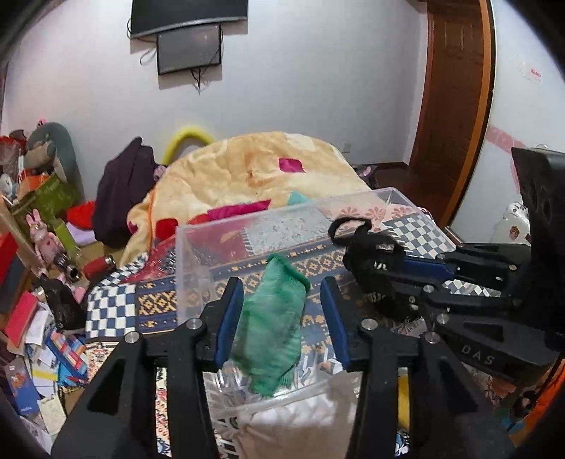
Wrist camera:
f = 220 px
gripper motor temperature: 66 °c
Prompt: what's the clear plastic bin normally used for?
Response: storing things

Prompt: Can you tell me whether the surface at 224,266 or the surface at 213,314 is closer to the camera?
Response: the surface at 213,314

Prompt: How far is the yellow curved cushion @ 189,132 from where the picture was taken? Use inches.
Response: 49.2 in

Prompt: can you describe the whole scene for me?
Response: a clear plastic bin with a green cloth inside sits on a patterned surface, with a black robotic gripper reaching in from the edges of the view. behind it are a cream blanket with colourful patches and a dark garment, and a pile of mixed clutter is off to the left. the room has pale walls, with a brown wooden door at the right.

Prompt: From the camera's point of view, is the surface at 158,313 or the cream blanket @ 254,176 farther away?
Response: the cream blanket @ 254,176

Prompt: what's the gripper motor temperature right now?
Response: the gripper motor is at 66 °c.

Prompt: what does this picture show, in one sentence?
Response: a black gripper with blue-tipped fingers is positioned over a clear bin holding a green cloth in a cluttered room.

